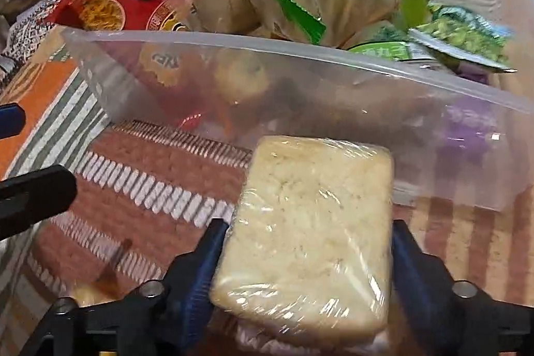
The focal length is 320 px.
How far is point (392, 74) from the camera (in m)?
0.096
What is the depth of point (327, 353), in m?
0.105
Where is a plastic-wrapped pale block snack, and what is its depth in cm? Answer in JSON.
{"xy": [304, 267], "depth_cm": 9.4}
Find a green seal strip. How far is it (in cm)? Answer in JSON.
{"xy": [313, 27], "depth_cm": 10.4}
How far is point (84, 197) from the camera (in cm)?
15.3
